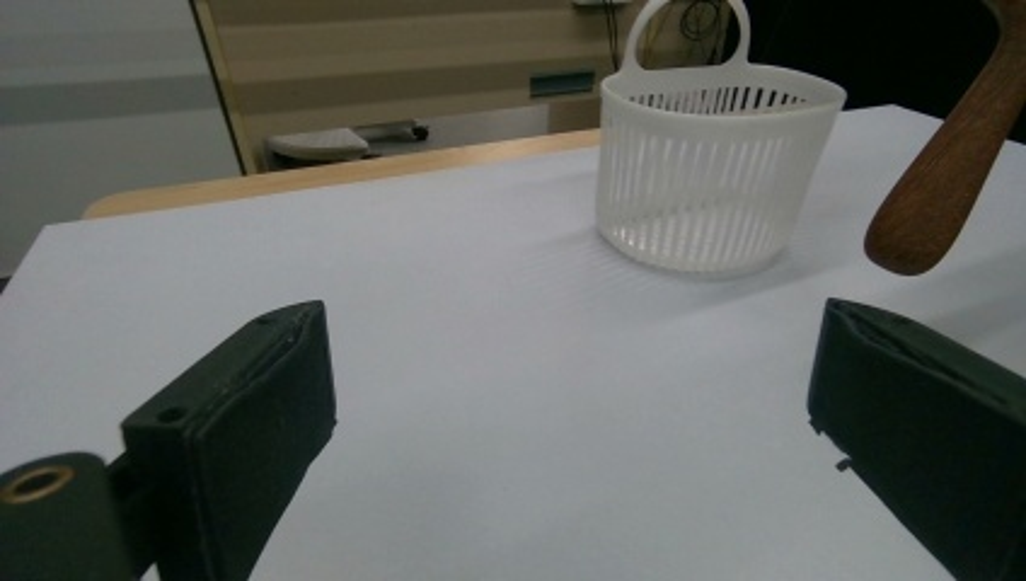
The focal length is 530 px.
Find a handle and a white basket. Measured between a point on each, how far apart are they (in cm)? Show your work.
Handle: pixel (625, 66), depth: about 30.0 cm
White basket: pixel (715, 129), depth: about 25.0 cm
Difference in the image plane: about 6.1 cm
Depth difference = 30.0 - 25.0 = 5.0 cm
Straight-line distance = sqrt(difference in the image plane^2 + depth difference^2) = sqrt(6.1^2 + 5.0^2) = 7.9 cm
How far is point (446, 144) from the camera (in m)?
2.077
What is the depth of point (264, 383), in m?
0.070
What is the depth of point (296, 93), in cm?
129.6
